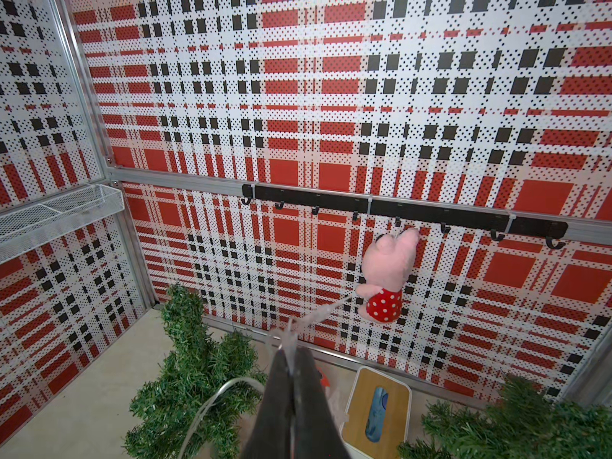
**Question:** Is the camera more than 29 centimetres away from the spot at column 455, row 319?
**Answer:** yes

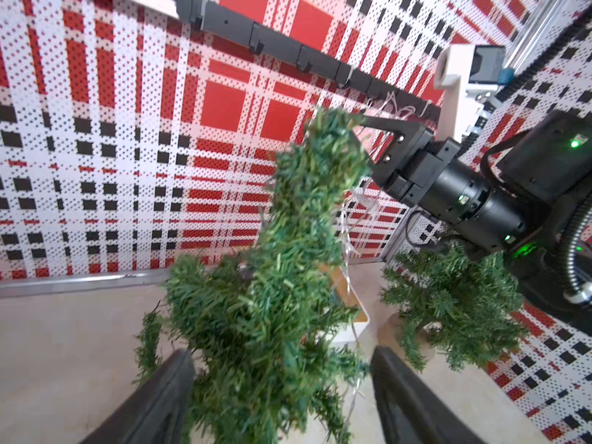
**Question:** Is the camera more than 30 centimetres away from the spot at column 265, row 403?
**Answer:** no

